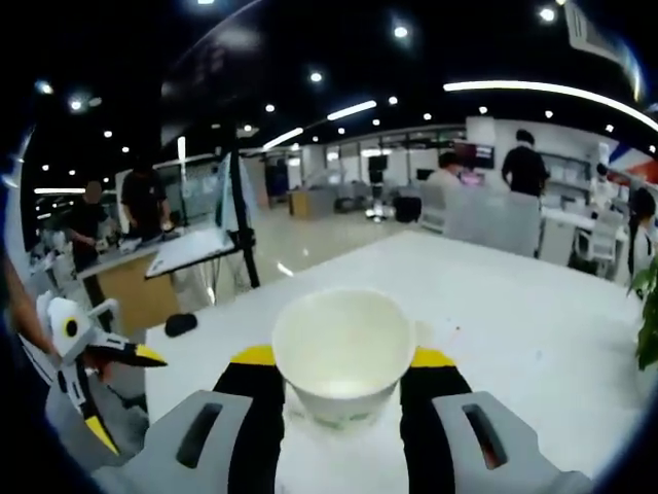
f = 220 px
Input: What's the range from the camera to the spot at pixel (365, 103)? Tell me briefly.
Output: Roughly 351 cm from the viewpoint.
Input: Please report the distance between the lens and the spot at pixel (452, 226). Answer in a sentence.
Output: It's about 94 cm away.
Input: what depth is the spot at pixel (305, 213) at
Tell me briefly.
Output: Looks like 510 cm.
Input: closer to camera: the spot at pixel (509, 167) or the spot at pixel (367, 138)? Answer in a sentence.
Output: The spot at pixel (509, 167) is closer to the camera.
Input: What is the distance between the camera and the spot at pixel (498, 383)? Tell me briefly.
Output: Roughly 23 cm.
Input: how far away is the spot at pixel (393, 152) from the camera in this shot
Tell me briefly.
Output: Approximately 502 cm.
